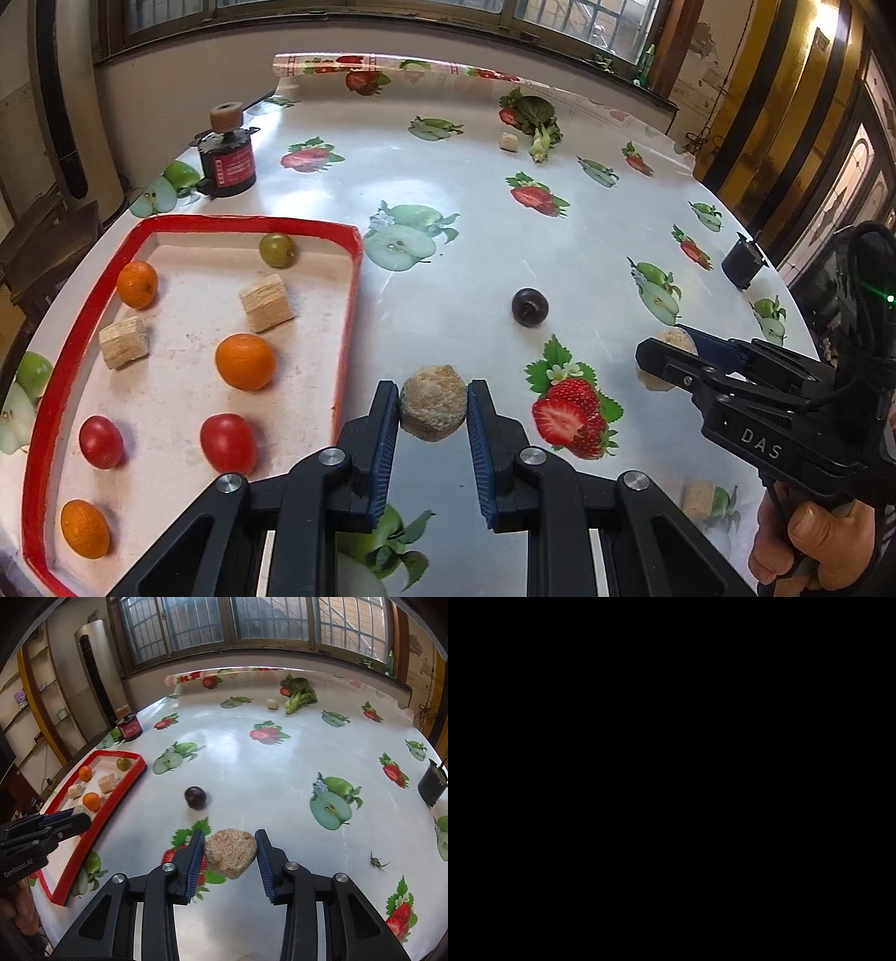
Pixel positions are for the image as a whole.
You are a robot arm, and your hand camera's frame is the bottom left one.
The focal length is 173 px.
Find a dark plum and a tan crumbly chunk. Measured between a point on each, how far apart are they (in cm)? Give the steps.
Dark plum: pixel (195, 797), depth ≈ 20.1 cm
Tan crumbly chunk: pixel (231, 852), depth ≈ 10.3 cm
Offset in the image plane ≈ 5.1 cm
Depth offset = 20.1 - 10.3 = 9.8 cm
Distance = √(offset in the image plane² + depth offset²) = √(5.1² + 9.8²) = 11.0 cm
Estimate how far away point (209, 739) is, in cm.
31.6
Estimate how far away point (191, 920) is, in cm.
12.8
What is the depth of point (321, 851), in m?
0.16
